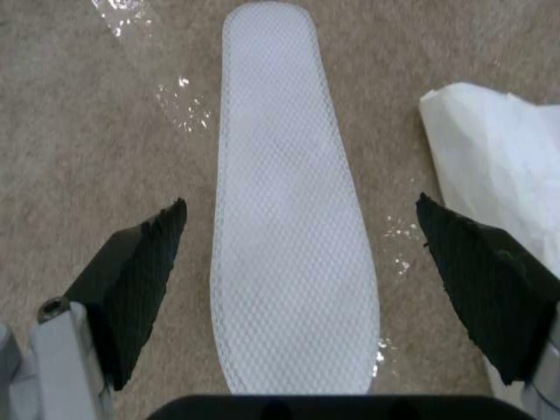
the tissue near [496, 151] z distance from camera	167 mm
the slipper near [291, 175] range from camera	202 mm
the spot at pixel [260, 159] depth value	207 mm
